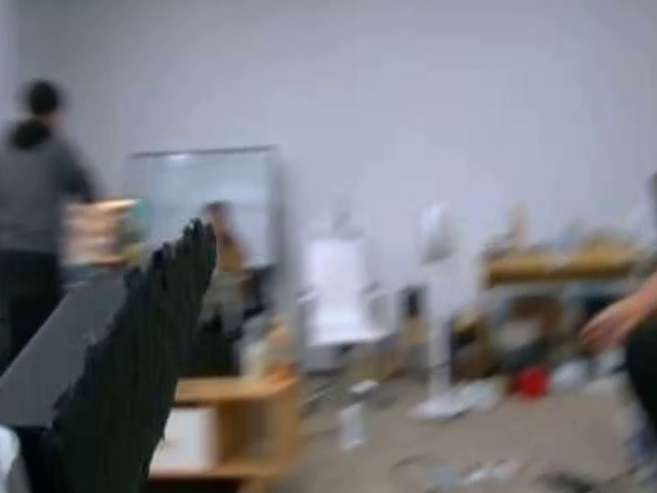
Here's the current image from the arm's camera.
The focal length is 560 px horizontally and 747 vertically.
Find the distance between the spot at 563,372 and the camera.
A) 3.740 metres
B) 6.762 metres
A) 3.740 metres
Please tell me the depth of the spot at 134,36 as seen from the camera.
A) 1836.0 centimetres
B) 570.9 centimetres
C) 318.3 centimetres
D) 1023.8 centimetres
B) 570.9 centimetres
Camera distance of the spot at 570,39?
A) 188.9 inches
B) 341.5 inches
A) 188.9 inches
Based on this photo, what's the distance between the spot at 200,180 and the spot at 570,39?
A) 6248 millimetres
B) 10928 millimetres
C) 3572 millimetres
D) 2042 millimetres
C) 3572 millimetres
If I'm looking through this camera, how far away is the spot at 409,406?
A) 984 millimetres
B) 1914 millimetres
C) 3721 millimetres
C) 3721 millimetres
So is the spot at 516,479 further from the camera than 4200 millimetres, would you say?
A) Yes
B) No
B) No
